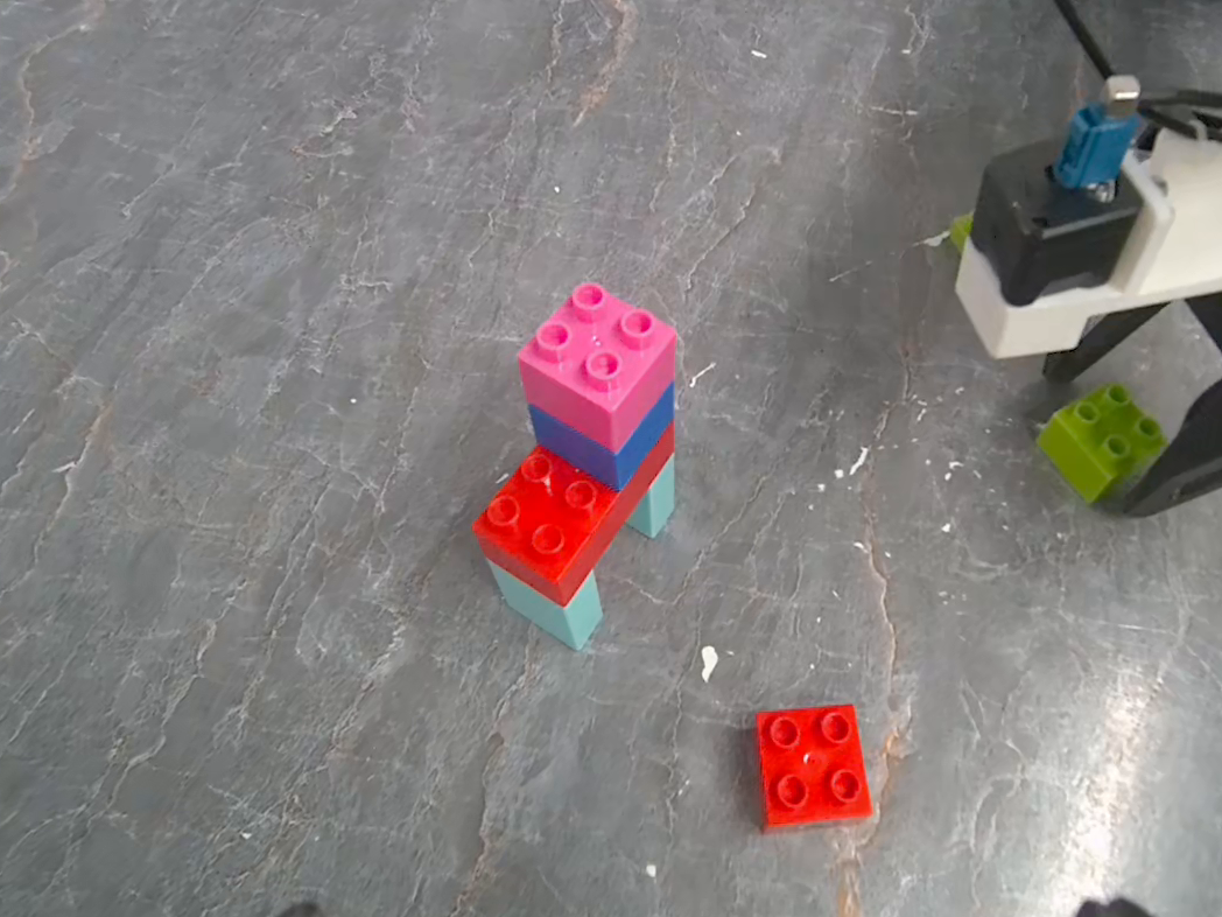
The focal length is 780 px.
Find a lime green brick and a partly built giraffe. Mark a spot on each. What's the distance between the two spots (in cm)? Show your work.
Lime green brick: at (1101, 440), depth: about 29.8 cm
Partly built giraffe: at (594, 464), depth: about 23.1 cm
Offset across the image: about 18.4 cm
Depth offset = 29.8 - 23.1 = 6.7 cm
Distance = sqrt(offset across the image^2 + depth offset^2) = sqrt(18.4^2 + 6.7^2) = 19.6 cm
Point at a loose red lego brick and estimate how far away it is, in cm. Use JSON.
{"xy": [815, 765], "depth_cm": 23.8}
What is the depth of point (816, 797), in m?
0.235
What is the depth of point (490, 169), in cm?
38.1
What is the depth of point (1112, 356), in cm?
34.0
